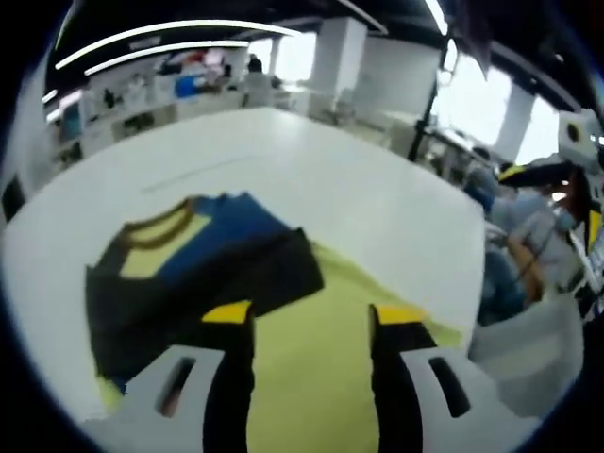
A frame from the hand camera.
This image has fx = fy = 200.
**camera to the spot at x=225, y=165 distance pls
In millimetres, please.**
The spot at x=225, y=165 sits about 411 millimetres away.

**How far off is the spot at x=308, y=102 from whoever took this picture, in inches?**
It's 107.5 inches away.

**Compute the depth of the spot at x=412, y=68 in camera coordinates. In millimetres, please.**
Roughly 3065 millimetres.

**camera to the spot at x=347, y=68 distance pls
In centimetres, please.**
Roughly 329.3 centimetres.

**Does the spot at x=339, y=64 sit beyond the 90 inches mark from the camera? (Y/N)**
Y

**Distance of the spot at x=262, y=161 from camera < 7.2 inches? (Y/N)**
N

